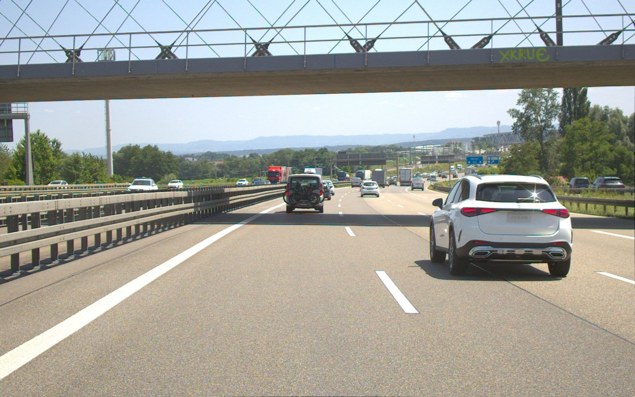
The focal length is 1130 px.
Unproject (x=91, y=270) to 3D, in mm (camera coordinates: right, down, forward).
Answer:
(-3640, 1226, 18442)

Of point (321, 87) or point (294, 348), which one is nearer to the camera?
point (294, 348)

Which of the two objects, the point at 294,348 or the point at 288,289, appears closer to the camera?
the point at 294,348

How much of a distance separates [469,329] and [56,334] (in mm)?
4165

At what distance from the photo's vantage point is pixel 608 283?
56.1ft

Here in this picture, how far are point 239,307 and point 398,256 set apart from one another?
31.2 feet

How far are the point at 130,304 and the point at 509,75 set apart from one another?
33069 mm

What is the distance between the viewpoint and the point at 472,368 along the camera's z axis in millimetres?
9353

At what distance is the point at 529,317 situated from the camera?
12775mm

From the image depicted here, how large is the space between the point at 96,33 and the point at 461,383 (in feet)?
120

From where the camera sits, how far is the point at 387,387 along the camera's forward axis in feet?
27.2

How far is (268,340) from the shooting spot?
10.8m

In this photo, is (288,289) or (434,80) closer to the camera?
(288,289)

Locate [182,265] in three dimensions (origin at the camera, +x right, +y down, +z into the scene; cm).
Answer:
(-229, 120, 1941)

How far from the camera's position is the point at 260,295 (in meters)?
14.7

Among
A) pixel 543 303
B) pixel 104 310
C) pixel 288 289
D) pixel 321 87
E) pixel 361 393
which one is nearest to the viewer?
pixel 361 393

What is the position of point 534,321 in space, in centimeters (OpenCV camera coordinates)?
(240, 138, 1242)

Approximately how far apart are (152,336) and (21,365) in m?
1.96

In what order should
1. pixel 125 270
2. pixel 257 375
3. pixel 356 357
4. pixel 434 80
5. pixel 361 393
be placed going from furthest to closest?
pixel 434 80 → pixel 125 270 → pixel 356 357 → pixel 257 375 → pixel 361 393

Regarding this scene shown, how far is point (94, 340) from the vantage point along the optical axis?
35.1 feet

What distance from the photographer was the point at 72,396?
790 centimetres

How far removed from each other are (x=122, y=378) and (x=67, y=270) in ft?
33.8

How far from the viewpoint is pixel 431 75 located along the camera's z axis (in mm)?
43923
